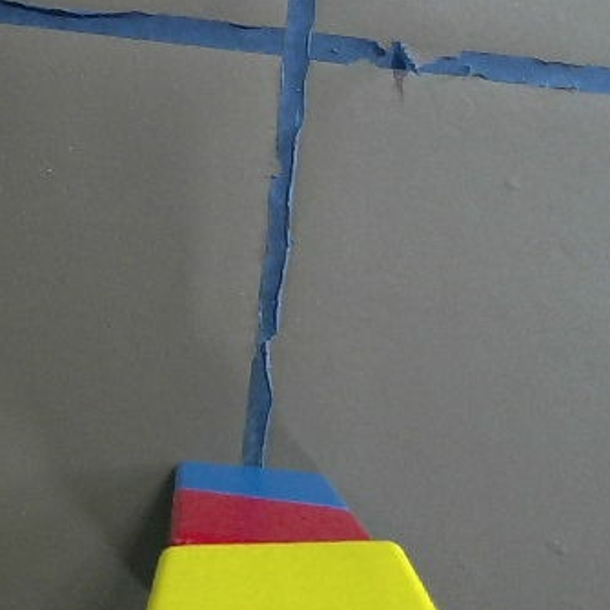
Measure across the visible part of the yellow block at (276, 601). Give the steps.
Actual size ≈ 5.0 cm
Edges: (150, 601), (430, 601)
Size in pixels = 430 - 150 = 280 px
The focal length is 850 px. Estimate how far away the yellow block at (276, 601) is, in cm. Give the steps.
Depth = focal length × actual size / size in pixels = 850 × 5.0 / 280 = 15.2 cm
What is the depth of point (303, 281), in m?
0.29
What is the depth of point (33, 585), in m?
0.28
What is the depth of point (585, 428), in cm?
29.5
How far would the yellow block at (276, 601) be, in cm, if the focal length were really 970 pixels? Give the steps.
Depth = focal length × actual size / size in pixels = 970 × 5.0 / 280 = 17.3 cm
